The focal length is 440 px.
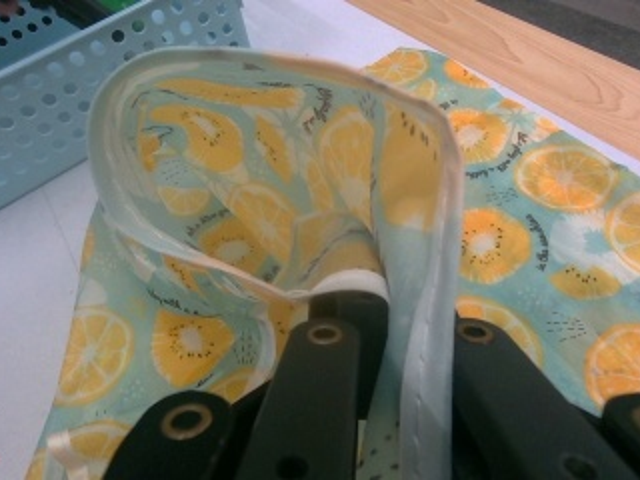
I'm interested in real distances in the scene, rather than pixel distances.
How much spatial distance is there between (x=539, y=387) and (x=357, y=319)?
1.33 inches

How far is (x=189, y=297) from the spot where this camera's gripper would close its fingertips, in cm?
13.2

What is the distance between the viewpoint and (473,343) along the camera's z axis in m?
0.073

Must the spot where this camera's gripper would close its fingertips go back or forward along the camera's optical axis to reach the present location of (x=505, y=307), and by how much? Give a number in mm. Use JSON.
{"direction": "forward", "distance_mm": 99}

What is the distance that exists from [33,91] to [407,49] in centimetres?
25.8

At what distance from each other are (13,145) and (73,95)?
5.1 cm

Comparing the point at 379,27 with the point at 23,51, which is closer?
the point at 379,27

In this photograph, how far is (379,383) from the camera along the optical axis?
8.2cm

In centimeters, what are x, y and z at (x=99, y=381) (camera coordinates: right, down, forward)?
(-11.0, 7.0, 21.9)

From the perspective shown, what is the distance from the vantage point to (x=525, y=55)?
1.136ft

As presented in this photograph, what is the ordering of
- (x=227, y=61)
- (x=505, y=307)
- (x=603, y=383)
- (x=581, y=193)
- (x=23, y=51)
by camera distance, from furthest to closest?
(x=23, y=51) → (x=581, y=193) → (x=505, y=307) → (x=603, y=383) → (x=227, y=61)

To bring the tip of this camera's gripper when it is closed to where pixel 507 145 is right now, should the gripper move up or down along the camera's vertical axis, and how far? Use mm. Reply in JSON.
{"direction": "up", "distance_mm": 66}

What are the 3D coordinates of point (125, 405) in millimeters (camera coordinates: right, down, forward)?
(-94, 79, 211)

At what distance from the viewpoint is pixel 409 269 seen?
8.7 cm

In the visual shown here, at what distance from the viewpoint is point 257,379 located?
200 mm

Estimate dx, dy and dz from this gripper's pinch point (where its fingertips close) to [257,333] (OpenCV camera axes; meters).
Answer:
(-0.043, 0.039, 0.100)

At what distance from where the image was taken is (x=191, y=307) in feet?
0.738

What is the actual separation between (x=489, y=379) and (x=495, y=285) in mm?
169

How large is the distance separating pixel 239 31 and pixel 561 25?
4.577 feet

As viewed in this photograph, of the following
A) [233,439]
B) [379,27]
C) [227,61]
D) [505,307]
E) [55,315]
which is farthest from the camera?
[379,27]

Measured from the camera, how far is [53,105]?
11.42 inches

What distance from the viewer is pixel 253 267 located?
8.50 inches

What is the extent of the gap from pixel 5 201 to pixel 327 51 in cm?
26.8

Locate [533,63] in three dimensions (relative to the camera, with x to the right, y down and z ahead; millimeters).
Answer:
(169, -141, 338)

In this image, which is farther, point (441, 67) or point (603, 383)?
point (441, 67)

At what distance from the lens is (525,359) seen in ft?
0.224

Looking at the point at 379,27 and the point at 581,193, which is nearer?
the point at 581,193
